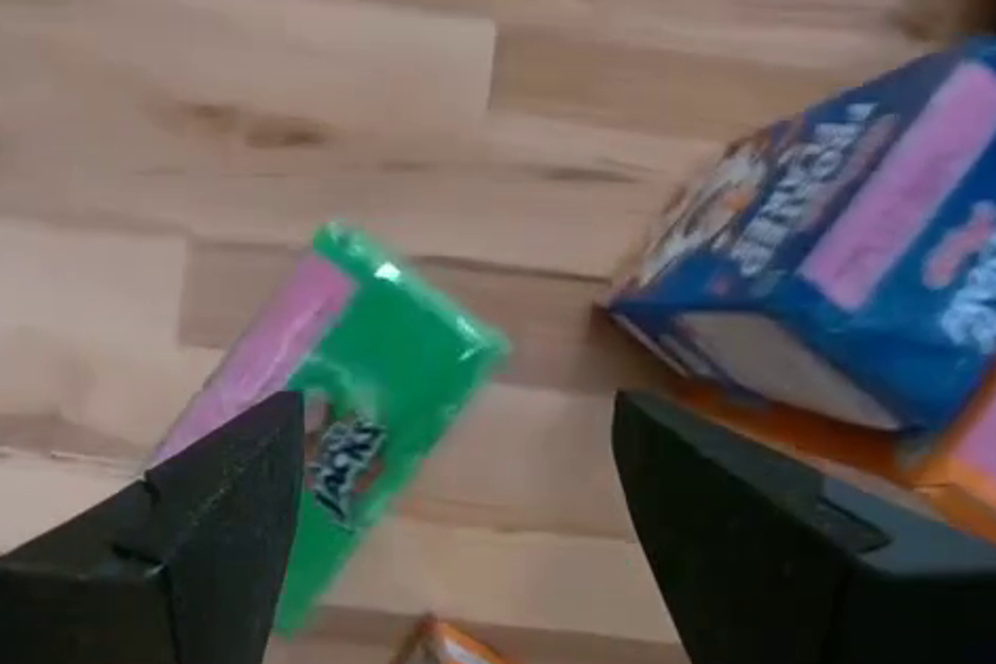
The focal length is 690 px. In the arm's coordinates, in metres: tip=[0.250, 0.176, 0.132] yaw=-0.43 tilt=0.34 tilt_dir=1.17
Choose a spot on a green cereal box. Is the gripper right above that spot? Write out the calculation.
Green cereal box: at (345, 415)
Where the gripper would land: (460, 393)
Error right in the image ≈ -0.022 m
Error up in the image ≈ -0.005 m
Image right, in the arm's axes = (cos(yaw), sin(yaw)) = (cos(-0.43), sin(-0.43)) = (0.909, -0.417)
Image up, in the arm's axes = (-sin(yaw), cos(yaw)) = (0.417, 0.909)
Move = error right × image right + error up × image up = -0.022 × (0.909, -0.417) + (-0.005) × (0.417, 0.909) = (-0.022, 0.005) m
Goal = tip + move = (0.250, 0.176) + (-0.022, 0.005) = (0.228, 0.181) m
Distance to move = √((-0.022)² + 0.005²) = 0.023 m
Lined up (within 0.02 m)? 0.023 ≥ 0.02, so no
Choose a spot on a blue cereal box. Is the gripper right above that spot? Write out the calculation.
Blue cereal box: at (868, 235)
Where the gripper would land: (460, 393)
Error right in the image ≈ 0.078 m
Error up in the image ≈ 0.030 m
Image right, in the arm's axes = (cos(yaw), sin(yaw)) = (cos(-0.43), sin(-0.43)) = (0.909, -0.417)
Image up, in the arm's axes = (-sin(yaw), cos(yaw)) = (0.417, 0.909)
Move = error right × image right + error up × image up = 0.078 × (0.909, -0.417) + 0.030 × (0.417, 0.909) = (0.083, -0.005) m
Goal = tip + move = (0.250, 0.176) + (0.083, -0.005) = (0.333, 0.171) m
Distance to move = √(0.083² + (-0.005)²) = 0.083 m
Lined up (within 0.02 m)? 0.083 ≥ 0.02, so no
